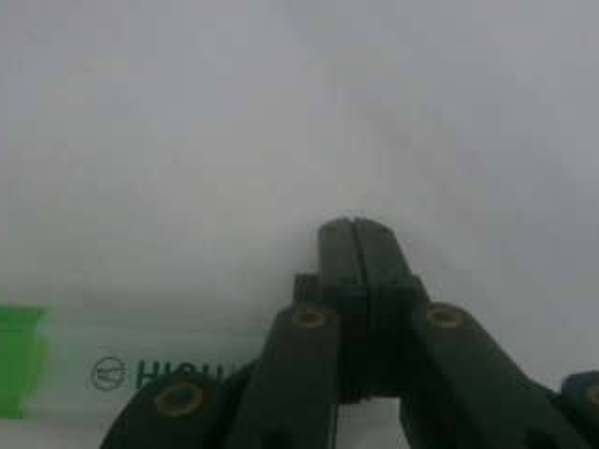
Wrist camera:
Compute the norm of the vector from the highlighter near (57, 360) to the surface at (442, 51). 15.0 cm.
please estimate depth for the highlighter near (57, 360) 10.2 cm.
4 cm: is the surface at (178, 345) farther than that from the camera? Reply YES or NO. YES.
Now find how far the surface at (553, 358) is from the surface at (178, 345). 11.1 cm.
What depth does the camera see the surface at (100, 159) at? 12.5 cm.
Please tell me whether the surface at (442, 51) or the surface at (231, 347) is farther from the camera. The surface at (442, 51).
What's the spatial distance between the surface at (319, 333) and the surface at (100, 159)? 9.4 cm.
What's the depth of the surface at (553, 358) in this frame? 12.3 cm.
